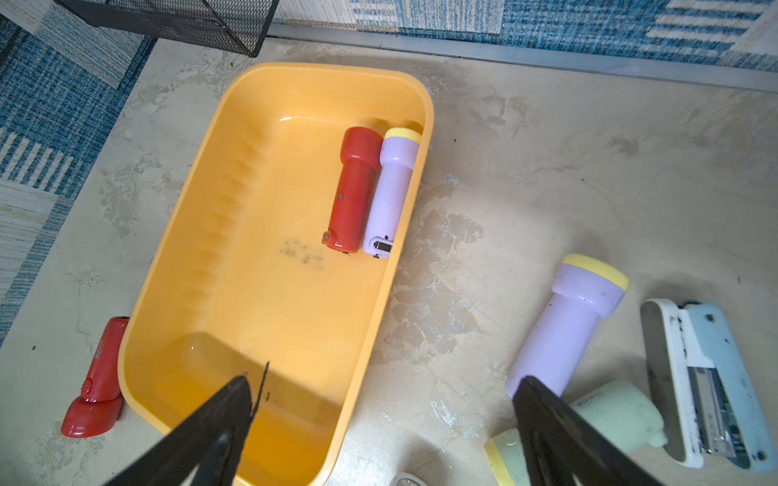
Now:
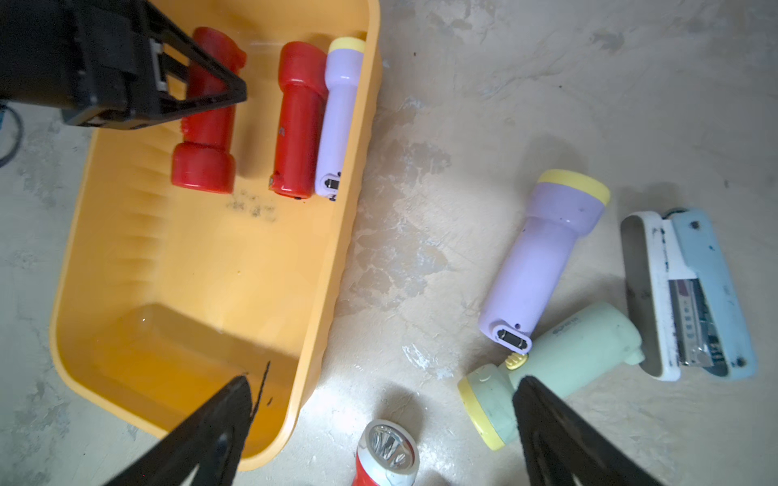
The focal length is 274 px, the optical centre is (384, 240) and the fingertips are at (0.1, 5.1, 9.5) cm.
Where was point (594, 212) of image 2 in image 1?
[615, 297]
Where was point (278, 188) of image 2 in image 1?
[332, 243]
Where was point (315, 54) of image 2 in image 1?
[374, 138]
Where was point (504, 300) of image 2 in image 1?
[531, 367]
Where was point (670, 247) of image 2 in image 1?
[688, 335]
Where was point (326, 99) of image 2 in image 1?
[379, 173]
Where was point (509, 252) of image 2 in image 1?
[536, 323]
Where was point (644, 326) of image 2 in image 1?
[666, 409]
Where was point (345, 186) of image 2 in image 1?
[396, 252]
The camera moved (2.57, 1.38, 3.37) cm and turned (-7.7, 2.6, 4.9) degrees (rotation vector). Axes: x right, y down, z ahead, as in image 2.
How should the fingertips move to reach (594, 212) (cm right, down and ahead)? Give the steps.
Match in image 1: (615, 297)
Lens distortion: small, but non-square pixels can throw off triangulation
Estimated depth ~ 17.9 cm
Right of the camera ~ 13.8 cm
Down from the camera ~ -1.7 cm
From the fingertips = (right, down, depth) - fingertips = (13.8, -1.7, 17.9) - (0.1, 5.1, 9.5) = (13.7, -6.8, 8.4) cm
Between the fingers? no
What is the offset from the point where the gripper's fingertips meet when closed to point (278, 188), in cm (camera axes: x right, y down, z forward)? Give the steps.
Match in image 1: (332, 243)
Lens distortion: small
Corrected for the turn = (332, 243) rotated by (7.7, -2.6, -4.9) degrees = (317, 211)
Disparity in x = 317 - 278 = 39 px
Pixels from centre = 317 - 384 = -67 px
Depth = (focal length * move right - pixels from centre * move ahead) / disparity = (274 * 2.57 - (-67) * 3.37) / 39 = (704.18 - (-225.79)) / 39 = 929.97 / 39 = 23.8 cm
Right of the camera ~ -9.2 cm
Down from the camera ~ -4.3 cm
From the fingertips = (right, down, depth) - fingertips = (-9.2, -4.3, 23.8) - (0.1, 5.1, 9.5) = (-9.3, -9.4, 14.3) cm
Between the fingers? no
